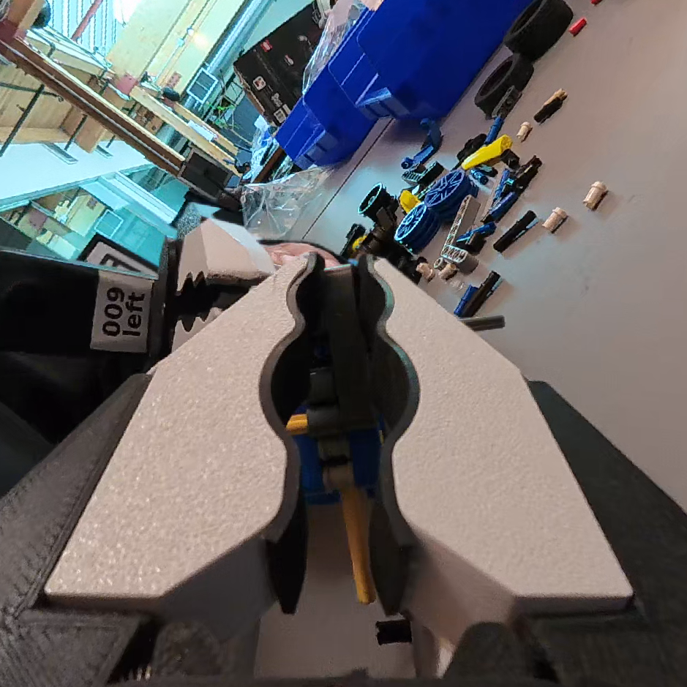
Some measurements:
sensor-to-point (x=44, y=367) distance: 16 inches.
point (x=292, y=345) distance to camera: 4 inches.
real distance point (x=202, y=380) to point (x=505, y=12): 20 inches.
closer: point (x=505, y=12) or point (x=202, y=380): Point (x=202, y=380).
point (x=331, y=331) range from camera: 5 inches.
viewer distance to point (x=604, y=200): 9 inches.
